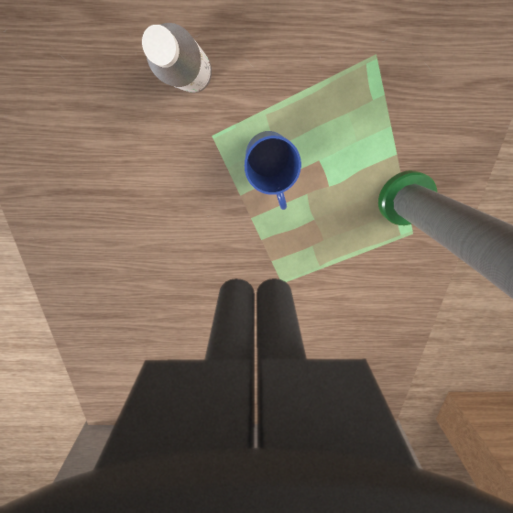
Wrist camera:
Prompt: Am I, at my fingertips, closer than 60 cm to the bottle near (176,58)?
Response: Yes.

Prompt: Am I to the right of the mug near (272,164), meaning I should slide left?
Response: No.

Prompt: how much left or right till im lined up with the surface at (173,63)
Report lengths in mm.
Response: Left by 78 mm.

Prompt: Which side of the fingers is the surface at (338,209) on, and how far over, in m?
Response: Right by 0.145 m.

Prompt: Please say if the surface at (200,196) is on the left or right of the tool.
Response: Left.

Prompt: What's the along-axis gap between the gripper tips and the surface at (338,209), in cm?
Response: 38.9 cm.

